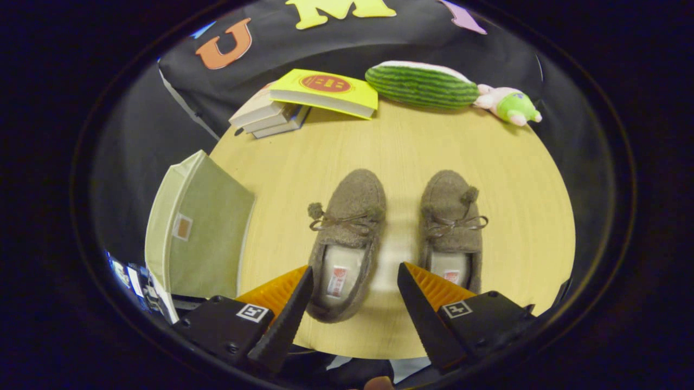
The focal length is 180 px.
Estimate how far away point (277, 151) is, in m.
0.410
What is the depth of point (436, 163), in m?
0.283
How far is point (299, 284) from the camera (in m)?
0.106
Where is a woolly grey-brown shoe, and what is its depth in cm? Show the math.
Location: (348, 226)
Endpoints: (314, 245), (378, 246)
Size in the image = √((378 - 314)² + (246 - 245)²) = 64 px
True size ≈ 6.6 cm
Depth = focal length · true size / size in the image = 180 · 6.6 / 64 = 18.6 cm
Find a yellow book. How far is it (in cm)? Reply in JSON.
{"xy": [336, 92], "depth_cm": 34.4}
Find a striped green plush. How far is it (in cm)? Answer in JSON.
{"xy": [420, 84], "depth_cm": 29.2}
